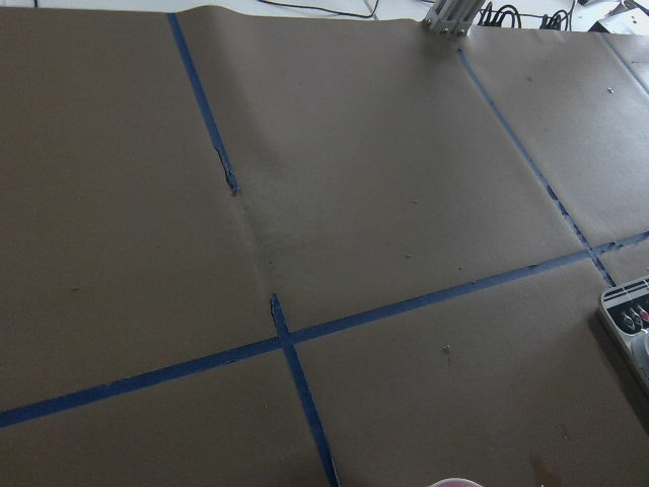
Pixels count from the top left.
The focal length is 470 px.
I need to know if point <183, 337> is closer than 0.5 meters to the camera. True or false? True.
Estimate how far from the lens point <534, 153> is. About 0.619 meters.
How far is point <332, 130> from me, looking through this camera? About 0.518 meters.
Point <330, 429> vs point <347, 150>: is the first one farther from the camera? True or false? False.
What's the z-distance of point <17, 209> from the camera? About 0.365 meters.
